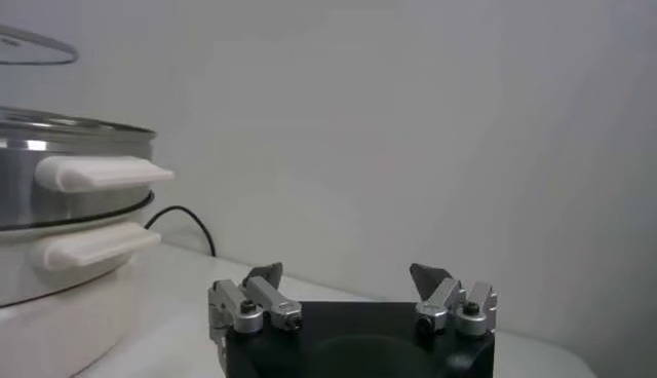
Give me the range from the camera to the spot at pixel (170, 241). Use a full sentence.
The spot at pixel (170, 241) sits 64.9 cm from the camera.
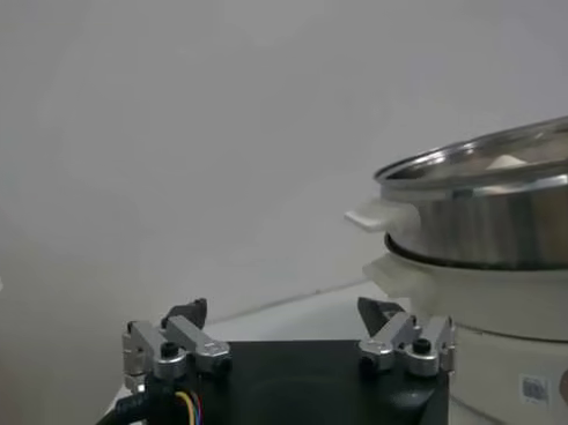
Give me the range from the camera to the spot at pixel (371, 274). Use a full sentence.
The spot at pixel (371, 274) sits 37.9 cm from the camera.
